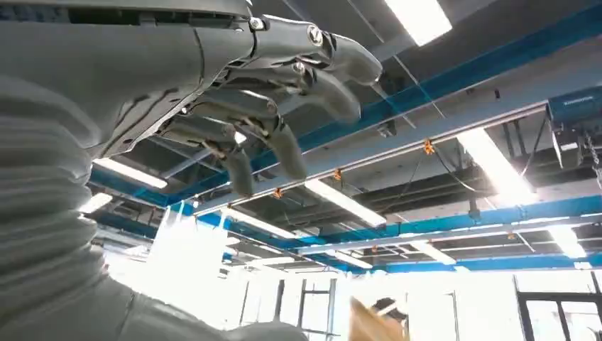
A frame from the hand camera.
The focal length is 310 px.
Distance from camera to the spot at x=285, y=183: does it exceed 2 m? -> Yes
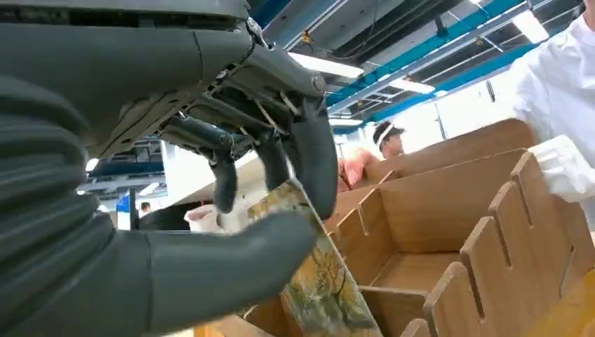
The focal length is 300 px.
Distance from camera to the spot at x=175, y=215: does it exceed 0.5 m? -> Yes
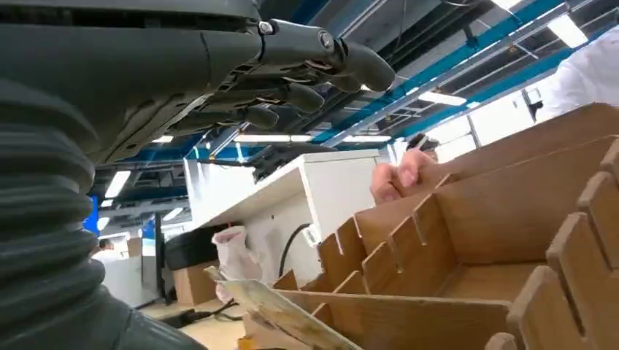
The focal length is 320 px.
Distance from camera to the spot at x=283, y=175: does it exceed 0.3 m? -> Yes
